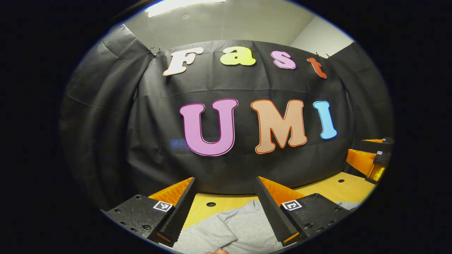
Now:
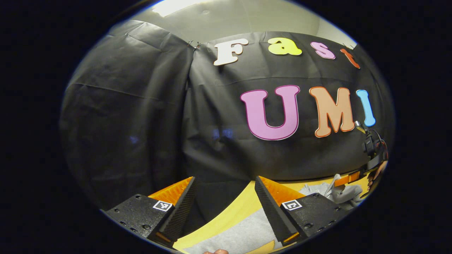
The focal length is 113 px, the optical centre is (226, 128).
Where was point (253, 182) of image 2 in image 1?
[195, 196]
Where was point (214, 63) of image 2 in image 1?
[164, 73]
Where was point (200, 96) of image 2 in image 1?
[143, 108]
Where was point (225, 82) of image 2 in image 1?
[168, 94]
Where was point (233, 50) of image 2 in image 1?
[185, 60]
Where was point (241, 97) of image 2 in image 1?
[180, 110]
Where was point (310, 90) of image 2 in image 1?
[252, 104]
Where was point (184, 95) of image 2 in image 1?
[131, 105]
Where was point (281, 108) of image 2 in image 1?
[217, 123]
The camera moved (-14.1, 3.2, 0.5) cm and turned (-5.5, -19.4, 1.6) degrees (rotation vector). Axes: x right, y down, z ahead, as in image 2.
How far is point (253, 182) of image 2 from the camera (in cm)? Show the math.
Same point in image 1: (195, 196)
Lens distortion: too large to triangulate
Estimated depth ≈ 62.9 cm
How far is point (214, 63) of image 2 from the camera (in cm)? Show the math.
Same point in image 1: (164, 73)
Lens distortion: too large to triangulate
Estimated depth ≈ 68.2 cm
